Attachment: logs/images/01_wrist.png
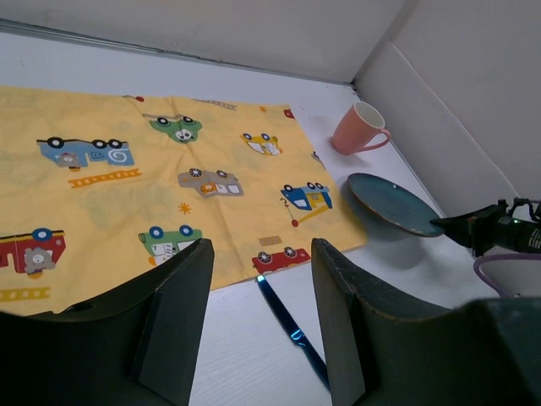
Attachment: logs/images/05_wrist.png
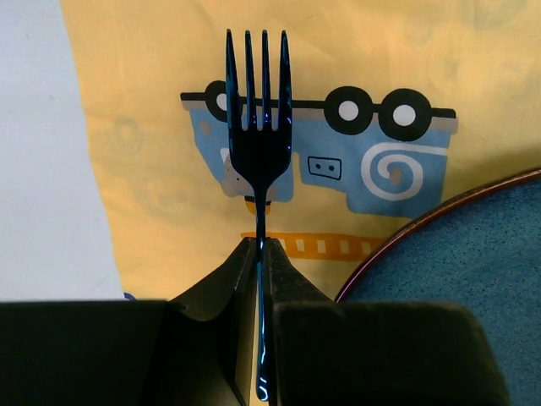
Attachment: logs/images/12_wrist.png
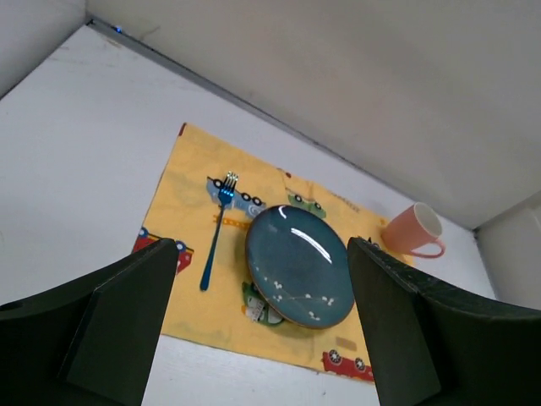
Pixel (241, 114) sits 70 centimetres from the camera.
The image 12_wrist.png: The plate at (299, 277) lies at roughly 54 centimetres from the camera.
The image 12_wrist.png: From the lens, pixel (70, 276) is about 37 centimetres away.
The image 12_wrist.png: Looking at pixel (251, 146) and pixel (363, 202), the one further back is pixel (363, 202).
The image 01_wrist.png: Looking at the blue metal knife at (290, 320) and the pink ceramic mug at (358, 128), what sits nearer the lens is the blue metal knife.
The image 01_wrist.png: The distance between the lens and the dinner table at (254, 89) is 74 centimetres.
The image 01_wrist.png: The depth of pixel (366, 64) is 100 centimetres.
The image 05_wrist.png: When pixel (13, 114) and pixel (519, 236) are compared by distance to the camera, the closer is pixel (519, 236).
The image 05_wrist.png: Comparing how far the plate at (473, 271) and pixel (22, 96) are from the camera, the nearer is the plate at (473, 271).
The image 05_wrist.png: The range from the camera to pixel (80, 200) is 21 centimetres.
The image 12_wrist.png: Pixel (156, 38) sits 64 centimetres from the camera.
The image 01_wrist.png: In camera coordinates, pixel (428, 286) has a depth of 64 centimetres.
